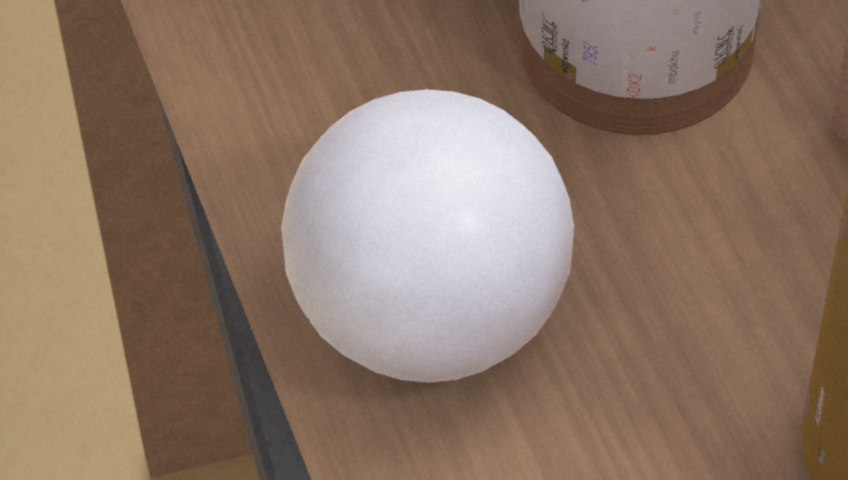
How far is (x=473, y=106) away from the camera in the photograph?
59.7 centimetres

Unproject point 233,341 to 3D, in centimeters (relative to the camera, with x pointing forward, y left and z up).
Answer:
(63.6, 4.5, -2.4)

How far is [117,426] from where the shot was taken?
158.6 cm

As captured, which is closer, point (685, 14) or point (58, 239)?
point (685, 14)

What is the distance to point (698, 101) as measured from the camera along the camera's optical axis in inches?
26.04

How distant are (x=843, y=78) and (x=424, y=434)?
0.447 ft

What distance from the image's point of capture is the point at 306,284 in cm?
59.4

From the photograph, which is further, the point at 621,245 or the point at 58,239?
the point at 58,239

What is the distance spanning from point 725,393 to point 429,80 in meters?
0.117

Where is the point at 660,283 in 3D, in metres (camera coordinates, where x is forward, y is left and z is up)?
(0.641, -0.057, -0.010)

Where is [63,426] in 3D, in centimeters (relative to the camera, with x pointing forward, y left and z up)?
(158.7, 21.5, -11.1)

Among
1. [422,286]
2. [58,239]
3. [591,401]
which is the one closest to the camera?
[422,286]

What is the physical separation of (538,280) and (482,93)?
99 mm

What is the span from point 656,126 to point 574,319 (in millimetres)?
59

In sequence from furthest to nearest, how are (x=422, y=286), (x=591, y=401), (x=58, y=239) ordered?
(x=58, y=239) → (x=591, y=401) → (x=422, y=286)

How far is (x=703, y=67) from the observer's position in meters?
0.650

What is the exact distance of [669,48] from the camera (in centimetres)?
64.0

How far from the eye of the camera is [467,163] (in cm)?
58.1

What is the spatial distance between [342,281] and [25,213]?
1118 millimetres

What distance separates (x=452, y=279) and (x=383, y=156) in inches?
1.22

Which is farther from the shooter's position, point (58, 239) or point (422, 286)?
point (58, 239)

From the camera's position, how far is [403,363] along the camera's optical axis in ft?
1.947

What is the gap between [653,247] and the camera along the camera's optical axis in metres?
0.648
